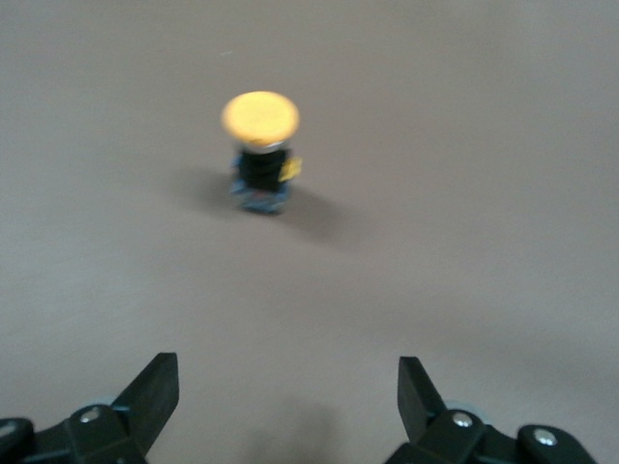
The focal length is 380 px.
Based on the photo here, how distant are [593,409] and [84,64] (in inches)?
17.57

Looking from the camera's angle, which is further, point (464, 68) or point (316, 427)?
point (464, 68)

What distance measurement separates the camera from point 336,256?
0.247 meters

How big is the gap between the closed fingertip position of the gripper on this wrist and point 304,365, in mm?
49

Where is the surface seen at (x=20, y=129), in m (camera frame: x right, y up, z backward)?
(-0.221, 0.081, -0.282)

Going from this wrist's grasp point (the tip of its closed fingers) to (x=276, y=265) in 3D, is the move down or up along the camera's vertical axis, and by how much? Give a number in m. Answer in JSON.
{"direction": "up", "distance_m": 0.044}

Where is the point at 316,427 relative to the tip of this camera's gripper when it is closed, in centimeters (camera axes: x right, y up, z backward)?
(1.3, -3.9, -3.3)

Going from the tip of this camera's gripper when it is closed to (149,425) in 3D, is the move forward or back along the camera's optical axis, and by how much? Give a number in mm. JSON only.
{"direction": "back", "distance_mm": 40}

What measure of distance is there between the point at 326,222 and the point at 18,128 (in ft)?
0.803

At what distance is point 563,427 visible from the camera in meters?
0.205

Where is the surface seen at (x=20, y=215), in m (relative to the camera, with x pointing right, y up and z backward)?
(-0.193, 0.014, -0.246)

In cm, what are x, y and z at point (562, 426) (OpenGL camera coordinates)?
(13.8, -10.5, -20.5)

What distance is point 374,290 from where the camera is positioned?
237mm

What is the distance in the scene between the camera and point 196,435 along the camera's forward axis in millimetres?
192

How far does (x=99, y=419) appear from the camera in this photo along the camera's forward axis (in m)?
0.103

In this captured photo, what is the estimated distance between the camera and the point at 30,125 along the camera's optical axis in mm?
284

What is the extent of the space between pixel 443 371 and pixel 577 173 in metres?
0.204

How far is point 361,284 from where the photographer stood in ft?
0.781

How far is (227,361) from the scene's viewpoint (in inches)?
8.29

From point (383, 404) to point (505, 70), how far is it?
32.5cm

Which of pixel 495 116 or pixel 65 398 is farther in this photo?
pixel 495 116

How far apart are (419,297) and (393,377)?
0.053m

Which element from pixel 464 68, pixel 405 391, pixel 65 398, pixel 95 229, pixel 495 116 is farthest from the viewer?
pixel 464 68

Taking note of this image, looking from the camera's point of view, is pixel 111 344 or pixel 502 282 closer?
pixel 111 344

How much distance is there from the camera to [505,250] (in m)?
0.257

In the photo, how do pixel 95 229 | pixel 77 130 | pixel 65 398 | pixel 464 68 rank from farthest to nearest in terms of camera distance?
1. pixel 464 68
2. pixel 77 130
3. pixel 95 229
4. pixel 65 398

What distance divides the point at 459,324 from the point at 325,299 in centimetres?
8.4
